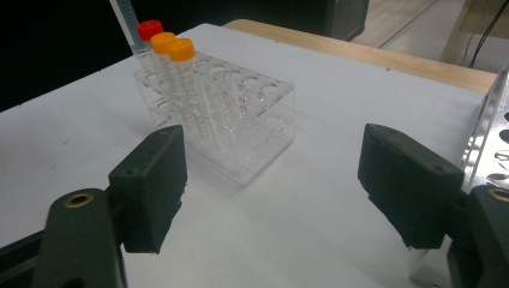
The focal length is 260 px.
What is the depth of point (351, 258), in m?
0.193
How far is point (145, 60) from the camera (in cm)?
25.4
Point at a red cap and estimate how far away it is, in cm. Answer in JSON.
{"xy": [149, 27], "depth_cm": 22.3}
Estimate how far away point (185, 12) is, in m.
1.050
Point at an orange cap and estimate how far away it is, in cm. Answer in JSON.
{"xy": [180, 48], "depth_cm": 19.9}
